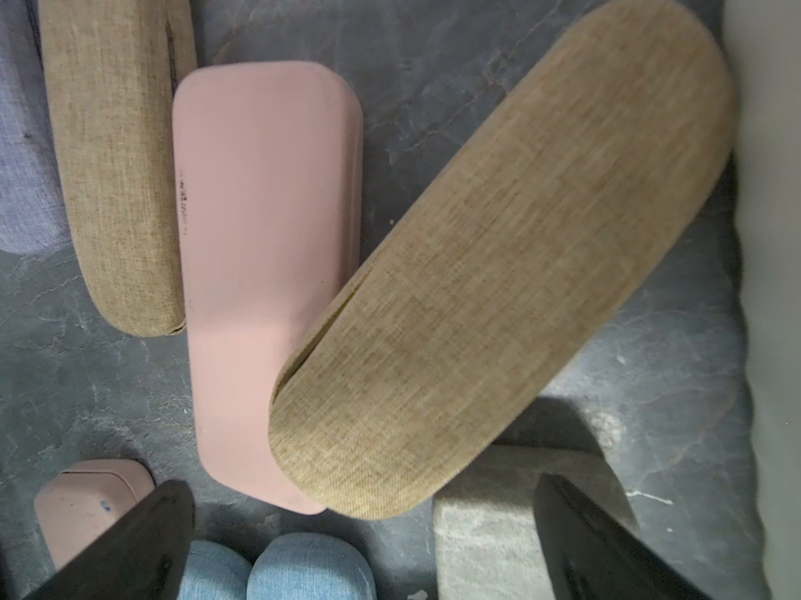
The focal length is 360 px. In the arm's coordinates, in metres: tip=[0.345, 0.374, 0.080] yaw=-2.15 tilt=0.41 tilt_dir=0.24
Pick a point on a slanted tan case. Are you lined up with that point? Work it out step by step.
Slanted tan case: pixel (500, 261)
Where the gripper would land: (376, 472)
Gap right in the picture ≈ 0.029 m
Gap up in the picture ≈ 0.057 m
Picture right, in the arm's axes = (cos(yaw), sin(yaw)) = (cos(-2.15), sin(-2.15)) = (-0.547, -0.837)
Picture up, in the arm's axes = (-sin(yaw), cos(yaw)) = (0.837, -0.547)
Move = gap right · picture right + gap up · picture up = 0.029 · (-0.547, -0.837) + 0.057 · (0.837, -0.547) = (0.032, -0.055) m
New position = tip + move = (0.345, 0.374) + (0.032, -0.055) = (0.377, 0.319) m
Length of the move = √(0.032² + (-0.055)²) = 0.064 m
Lined up (within 0.02 m)? 0.064 ≥ 0.02, so no
